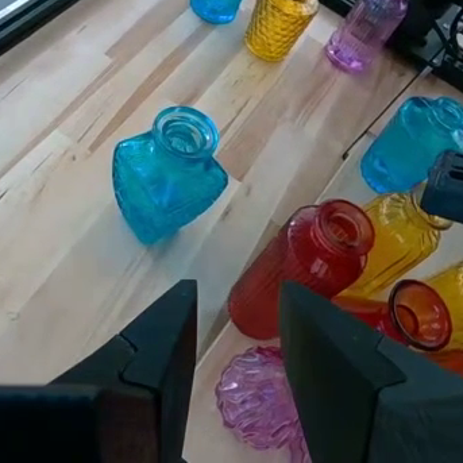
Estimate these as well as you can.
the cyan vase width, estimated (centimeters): 7.7
